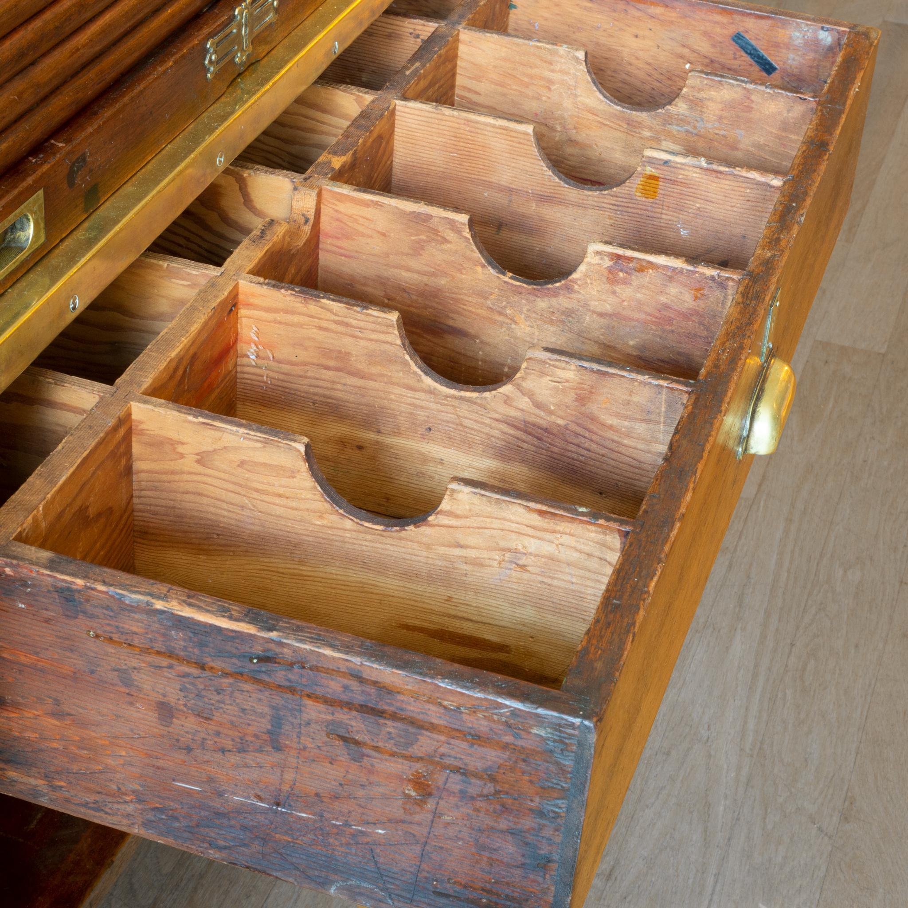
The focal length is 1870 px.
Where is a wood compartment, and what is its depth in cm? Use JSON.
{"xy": [330, 544], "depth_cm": 70.2}
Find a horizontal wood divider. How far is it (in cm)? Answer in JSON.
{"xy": [440, 417], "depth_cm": 75.2}
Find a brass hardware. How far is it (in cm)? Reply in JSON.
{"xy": [766, 393], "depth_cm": 76.3}
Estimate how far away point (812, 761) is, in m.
1.02
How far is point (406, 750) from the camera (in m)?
0.61
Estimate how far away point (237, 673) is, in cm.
61.4
